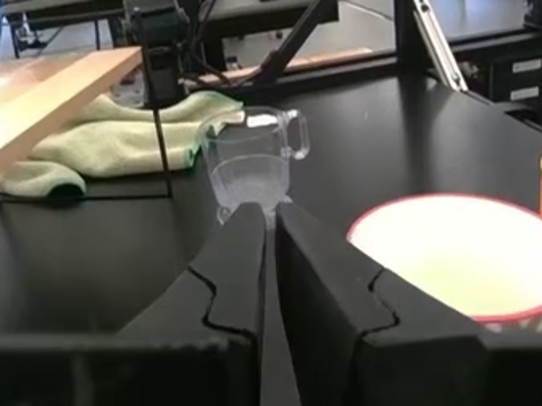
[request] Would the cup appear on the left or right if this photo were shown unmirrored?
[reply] Right
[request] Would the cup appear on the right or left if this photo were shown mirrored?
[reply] Left
